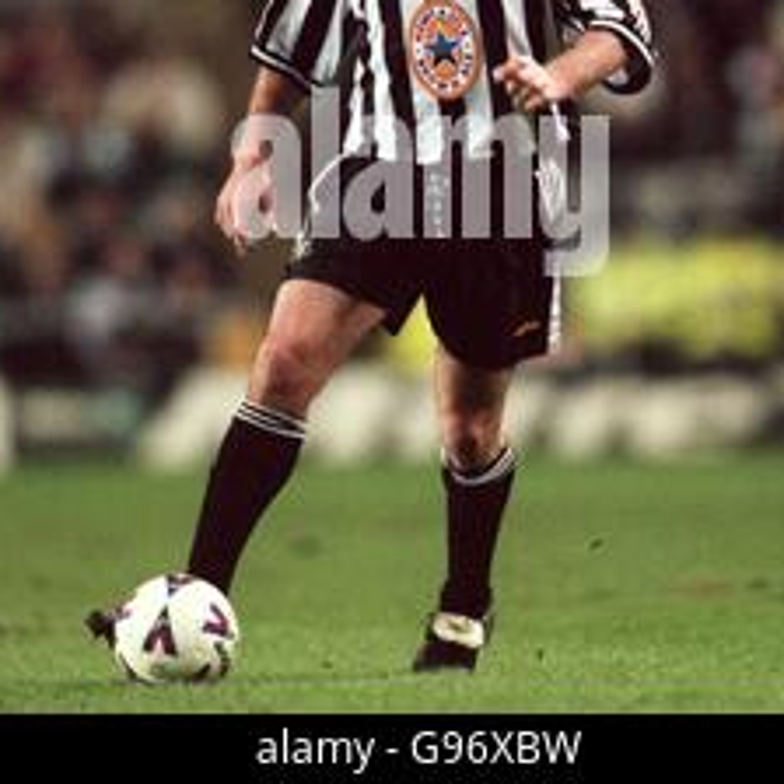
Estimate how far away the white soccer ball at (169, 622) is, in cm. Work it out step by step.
Endpoints: (113, 631), (241, 630)
Real size ~ 32.1 cm
Apparent size = sqrt((241 - 113)**2 + (631 - 630)**2) = 128 px
Focal length ~ 7240 px
Depth = focal length * real size / apparent size = 7240 * 32.1 / 128 = 1815.7 cm
